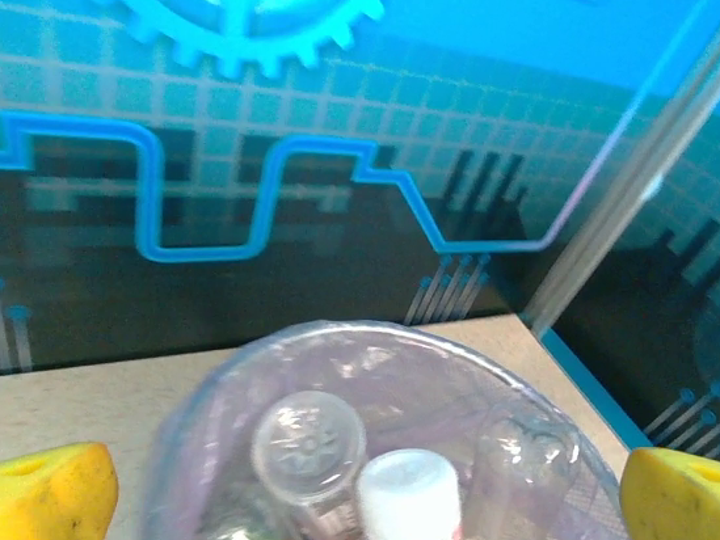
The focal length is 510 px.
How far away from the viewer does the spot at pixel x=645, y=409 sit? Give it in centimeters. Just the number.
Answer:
76.5
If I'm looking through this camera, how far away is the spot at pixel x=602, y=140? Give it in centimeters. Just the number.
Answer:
69.6
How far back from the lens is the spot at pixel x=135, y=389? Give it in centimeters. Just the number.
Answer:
56.4
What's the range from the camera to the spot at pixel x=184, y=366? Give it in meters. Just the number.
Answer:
0.607
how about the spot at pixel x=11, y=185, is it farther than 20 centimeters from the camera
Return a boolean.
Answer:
true
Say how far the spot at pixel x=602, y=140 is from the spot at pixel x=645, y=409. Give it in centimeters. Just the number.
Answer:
40.8
